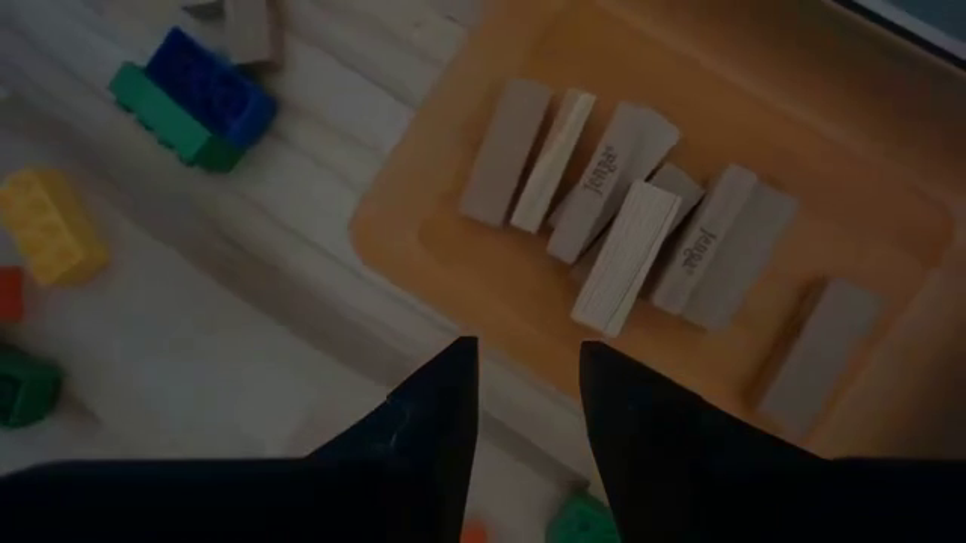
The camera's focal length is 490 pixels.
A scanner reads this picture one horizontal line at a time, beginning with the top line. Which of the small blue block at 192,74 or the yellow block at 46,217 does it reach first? the small blue block
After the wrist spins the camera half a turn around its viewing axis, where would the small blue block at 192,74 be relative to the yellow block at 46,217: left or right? left
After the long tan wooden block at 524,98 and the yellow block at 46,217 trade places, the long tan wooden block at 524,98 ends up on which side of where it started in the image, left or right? left
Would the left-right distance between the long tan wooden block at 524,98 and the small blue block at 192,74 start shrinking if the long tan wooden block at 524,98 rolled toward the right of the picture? no
